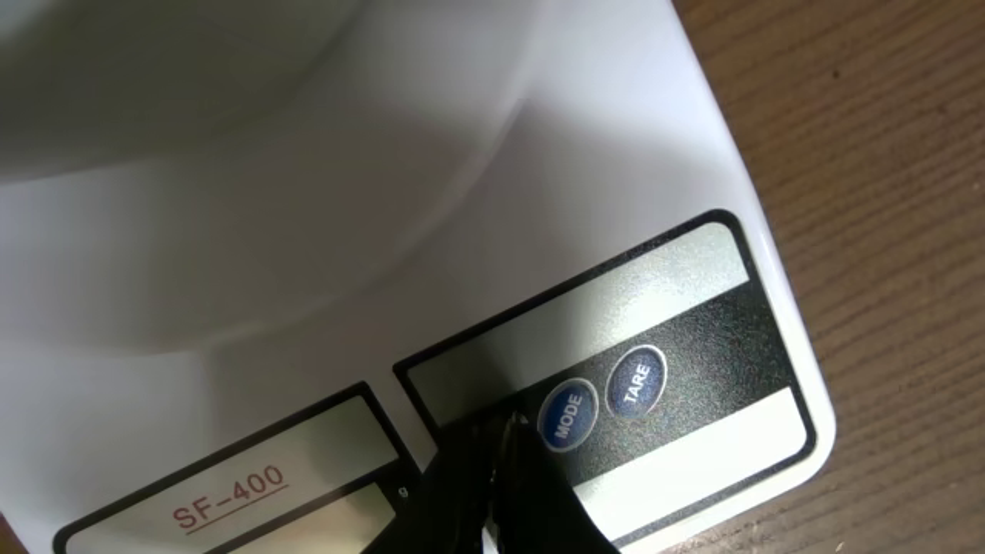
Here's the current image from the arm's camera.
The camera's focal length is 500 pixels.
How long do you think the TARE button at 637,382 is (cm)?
Approximately 1.5 centimetres

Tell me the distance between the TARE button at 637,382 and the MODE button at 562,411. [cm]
Approximately 1.5 centimetres

